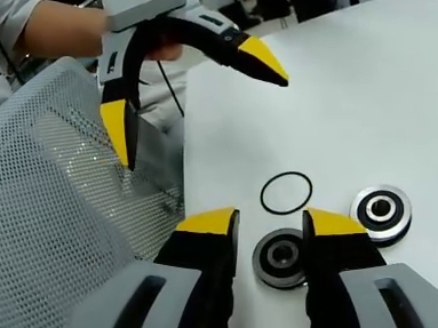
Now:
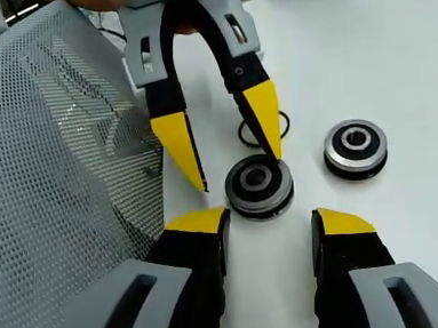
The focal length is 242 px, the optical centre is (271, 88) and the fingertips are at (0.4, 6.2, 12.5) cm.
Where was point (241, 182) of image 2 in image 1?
[269, 258]
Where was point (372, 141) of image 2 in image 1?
[396, 208]
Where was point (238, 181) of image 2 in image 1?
[265, 256]
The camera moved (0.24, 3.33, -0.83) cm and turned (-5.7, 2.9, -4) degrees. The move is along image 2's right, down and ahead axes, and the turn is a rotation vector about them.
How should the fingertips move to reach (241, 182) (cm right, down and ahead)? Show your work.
Same point in image 1: (269, 258)
Lens distortion: too large to triangulate
Depth ≈ 13.9 cm
Right of the camera ≈ -1.8 cm
Down from the camera ≈ 5.7 cm
Offset = (right, down, depth) - fingertips = (-1.8, 5.7, 13.9) - (0.4, 6.2, 12.5) = (-2.2, -0.5, 1.4) cm
Between the fingers? maybe
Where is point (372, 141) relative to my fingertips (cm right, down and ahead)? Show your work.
Same point in image 1: (396, 208)
Lens distortion: too large to triangulate
Depth ≈ 14.4 cm
Right of the camera ≈ 6.5 cm
Down from the camera ≈ 3.4 cm
Offset = (right, down, depth) - fingertips = (6.5, 3.4, 14.4) - (0.4, 6.2, 12.5) = (6.1, -2.8, 1.9) cm
Between the fingers? no
